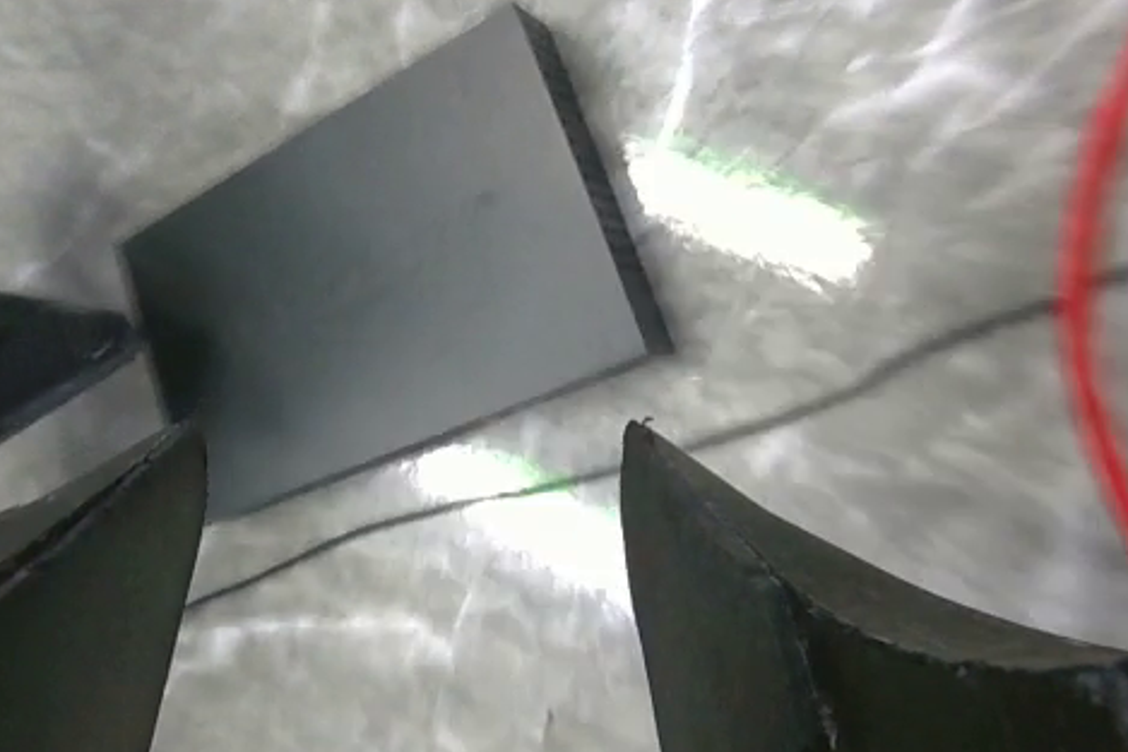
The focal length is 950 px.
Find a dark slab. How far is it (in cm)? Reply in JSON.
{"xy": [414, 272], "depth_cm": 26.1}
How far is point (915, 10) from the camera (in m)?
0.223
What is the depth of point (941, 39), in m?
0.220
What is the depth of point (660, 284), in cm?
25.3
